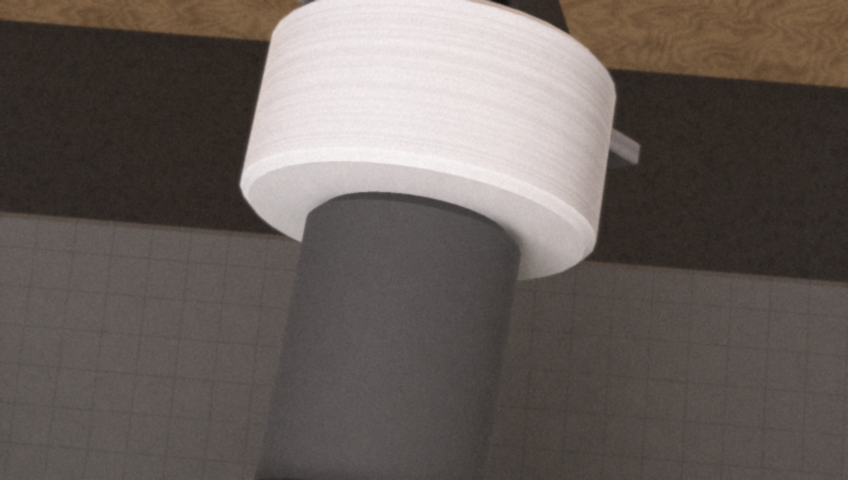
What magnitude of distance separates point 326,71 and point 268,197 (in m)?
0.037

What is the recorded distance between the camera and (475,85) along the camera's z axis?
305 mm

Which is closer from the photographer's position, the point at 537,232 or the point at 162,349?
the point at 537,232

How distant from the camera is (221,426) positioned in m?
0.455

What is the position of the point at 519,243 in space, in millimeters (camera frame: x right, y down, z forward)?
(21, 1, 335)

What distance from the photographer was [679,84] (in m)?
1.301

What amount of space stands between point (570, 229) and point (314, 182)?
56 millimetres

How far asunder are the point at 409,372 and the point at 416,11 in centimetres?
7.4

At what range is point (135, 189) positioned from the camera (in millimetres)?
1291

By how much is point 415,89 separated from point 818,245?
103.0 centimetres

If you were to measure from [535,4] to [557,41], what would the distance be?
0.125ft

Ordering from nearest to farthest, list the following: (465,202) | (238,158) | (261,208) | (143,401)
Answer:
(465,202) → (261,208) → (143,401) → (238,158)

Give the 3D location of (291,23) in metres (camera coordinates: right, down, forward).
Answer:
(-0.029, -0.047, 0.326)

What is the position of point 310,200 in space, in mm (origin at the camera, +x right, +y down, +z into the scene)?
(-25, -9, 331)

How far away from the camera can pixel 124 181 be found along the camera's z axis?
129.2 cm

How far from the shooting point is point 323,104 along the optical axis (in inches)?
12.15

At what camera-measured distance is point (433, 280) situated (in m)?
0.308

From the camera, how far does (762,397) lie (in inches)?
17.91

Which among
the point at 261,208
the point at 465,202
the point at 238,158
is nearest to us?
the point at 465,202

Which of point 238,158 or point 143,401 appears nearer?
point 143,401

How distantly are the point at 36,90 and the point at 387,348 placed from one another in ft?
3.504

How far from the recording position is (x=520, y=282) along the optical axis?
46.2 cm
